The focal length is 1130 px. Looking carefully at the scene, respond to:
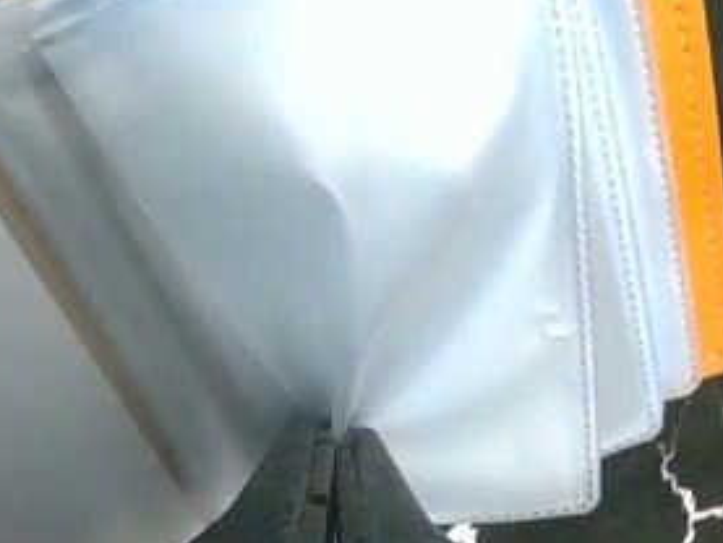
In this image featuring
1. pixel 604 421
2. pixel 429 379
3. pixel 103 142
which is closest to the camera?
pixel 103 142

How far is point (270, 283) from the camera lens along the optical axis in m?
0.137

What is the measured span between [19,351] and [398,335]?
0.046m

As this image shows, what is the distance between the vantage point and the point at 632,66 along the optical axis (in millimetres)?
146

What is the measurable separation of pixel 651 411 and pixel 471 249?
0.051 meters

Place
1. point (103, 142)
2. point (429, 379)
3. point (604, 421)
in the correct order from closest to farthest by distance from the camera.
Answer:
point (103, 142) < point (429, 379) < point (604, 421)

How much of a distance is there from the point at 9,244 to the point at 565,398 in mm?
75

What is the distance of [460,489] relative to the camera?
0.155 metres

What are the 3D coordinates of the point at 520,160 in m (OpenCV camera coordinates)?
(0.020, -0.014, 0.140)

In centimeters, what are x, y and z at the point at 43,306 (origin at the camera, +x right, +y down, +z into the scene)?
(-3.8, 0.4, 13.4)

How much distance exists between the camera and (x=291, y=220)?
13.4 cm

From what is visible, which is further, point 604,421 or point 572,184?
point 604,421

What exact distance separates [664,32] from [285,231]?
0.056 m

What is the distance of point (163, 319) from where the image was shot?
0.139 metres

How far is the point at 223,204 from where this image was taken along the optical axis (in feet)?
0.434

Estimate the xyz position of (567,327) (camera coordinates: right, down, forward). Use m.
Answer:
(0.027, 0.007, 0.150)

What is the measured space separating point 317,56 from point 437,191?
0.074 ft

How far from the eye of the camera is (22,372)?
0.136 metres

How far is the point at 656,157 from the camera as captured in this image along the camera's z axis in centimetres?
15.4

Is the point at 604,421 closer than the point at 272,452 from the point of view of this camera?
No

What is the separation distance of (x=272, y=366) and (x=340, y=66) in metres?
0.038

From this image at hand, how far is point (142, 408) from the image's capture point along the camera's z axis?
145 millimetres
